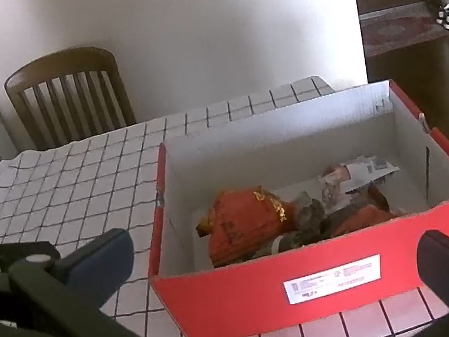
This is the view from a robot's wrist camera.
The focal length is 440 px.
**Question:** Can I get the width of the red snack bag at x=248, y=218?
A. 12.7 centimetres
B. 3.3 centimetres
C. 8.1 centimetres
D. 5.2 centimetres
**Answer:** C

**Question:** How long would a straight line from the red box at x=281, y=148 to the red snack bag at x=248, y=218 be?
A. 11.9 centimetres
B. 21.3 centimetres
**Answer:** A

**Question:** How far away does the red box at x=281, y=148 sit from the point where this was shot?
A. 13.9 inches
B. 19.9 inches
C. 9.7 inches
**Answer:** B

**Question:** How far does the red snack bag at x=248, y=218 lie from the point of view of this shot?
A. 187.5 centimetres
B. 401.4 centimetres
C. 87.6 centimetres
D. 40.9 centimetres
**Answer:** D

